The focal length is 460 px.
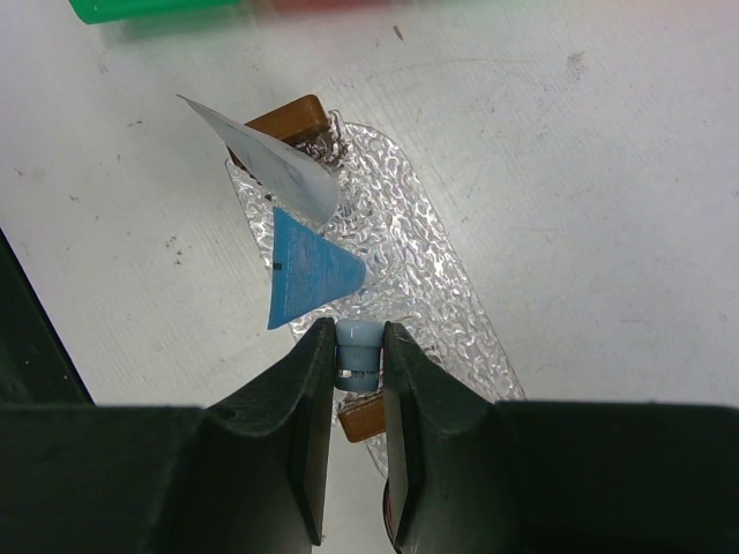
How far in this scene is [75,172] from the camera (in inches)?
14.00

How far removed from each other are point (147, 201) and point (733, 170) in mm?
425

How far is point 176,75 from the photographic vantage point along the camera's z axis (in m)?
0.35

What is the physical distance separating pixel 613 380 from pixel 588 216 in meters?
0.12

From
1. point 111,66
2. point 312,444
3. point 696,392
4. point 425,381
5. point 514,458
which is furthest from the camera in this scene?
point 111,66

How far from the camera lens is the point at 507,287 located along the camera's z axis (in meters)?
0.32

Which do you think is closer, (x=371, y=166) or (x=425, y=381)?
(x=425, y=381)

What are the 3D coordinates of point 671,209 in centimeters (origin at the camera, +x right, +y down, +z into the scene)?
(21.2, -4.6, 31.3)

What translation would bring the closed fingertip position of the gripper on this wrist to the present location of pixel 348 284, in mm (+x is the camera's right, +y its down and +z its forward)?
(-8, -14, 103)

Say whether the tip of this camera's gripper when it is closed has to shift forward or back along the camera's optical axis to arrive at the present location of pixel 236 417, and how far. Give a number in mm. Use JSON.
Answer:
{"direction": "back", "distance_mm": 78}

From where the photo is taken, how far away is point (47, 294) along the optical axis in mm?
356

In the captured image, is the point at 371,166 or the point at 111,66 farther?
the point at 111,66

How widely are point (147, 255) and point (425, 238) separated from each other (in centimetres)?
21.3

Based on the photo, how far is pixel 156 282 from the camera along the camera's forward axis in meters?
0.35

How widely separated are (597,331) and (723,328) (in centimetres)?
8.4

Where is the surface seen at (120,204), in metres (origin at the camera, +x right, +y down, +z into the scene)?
(-0.192, -0.055, 0.351)

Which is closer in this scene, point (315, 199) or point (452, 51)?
point (315, 199)

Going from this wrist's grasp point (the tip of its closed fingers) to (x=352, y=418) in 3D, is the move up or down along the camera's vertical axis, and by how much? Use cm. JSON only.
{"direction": "down", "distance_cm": 5.9}

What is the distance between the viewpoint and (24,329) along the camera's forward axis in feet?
1.17

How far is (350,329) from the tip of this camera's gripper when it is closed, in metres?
0.01

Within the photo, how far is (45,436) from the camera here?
1.26 inches

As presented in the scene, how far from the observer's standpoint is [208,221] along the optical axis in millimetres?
344

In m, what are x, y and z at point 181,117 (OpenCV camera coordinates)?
(-0.143, -0.122, 0.348)

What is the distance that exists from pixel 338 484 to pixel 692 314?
27.6 cm

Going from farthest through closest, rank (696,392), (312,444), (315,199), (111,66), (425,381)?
(111,66), (696,392), (315,199), (425,381), (312,444)

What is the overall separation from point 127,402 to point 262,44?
29.3 cm

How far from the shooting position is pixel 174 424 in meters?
0.03
